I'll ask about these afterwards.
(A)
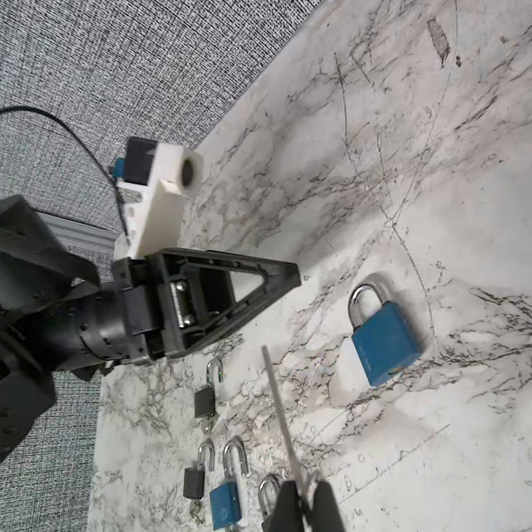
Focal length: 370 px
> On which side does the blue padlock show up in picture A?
Right
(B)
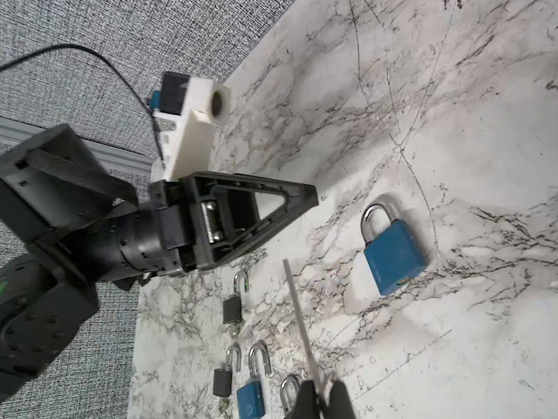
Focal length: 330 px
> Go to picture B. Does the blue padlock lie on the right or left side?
Right
